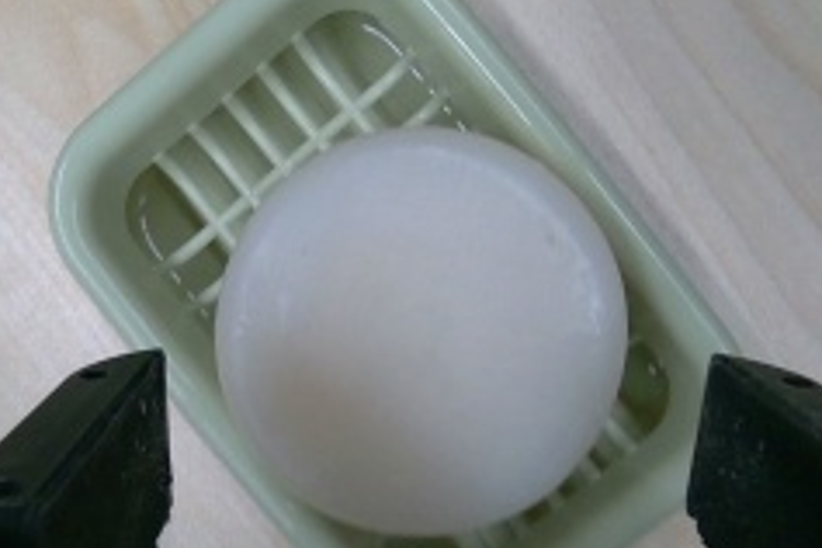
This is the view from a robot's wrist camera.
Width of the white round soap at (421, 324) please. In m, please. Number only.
0.063
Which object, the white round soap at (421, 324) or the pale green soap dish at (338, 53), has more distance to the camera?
pale green soap dish
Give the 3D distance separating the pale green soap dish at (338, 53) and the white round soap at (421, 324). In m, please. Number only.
0.062
